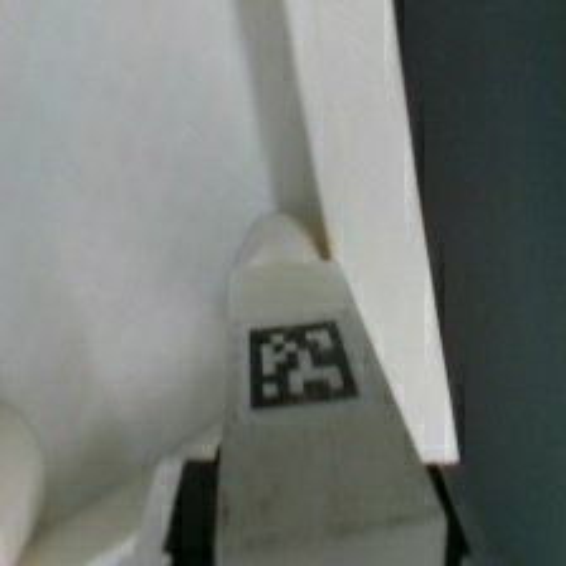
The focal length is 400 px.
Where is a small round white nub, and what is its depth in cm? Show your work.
Location: (276, 238)
Edges: (246, 241), (309, 236)
Apparent size = √((309 - 246)² + (241 - 236)²) = 63 px
True size ≈ 2.2 cm
Depth = focal length × true size / apparent size = 400 × 2.2 / 63 = 14.0 cm
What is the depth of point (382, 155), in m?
0.116
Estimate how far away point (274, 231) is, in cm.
13.9
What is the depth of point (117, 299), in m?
0.146
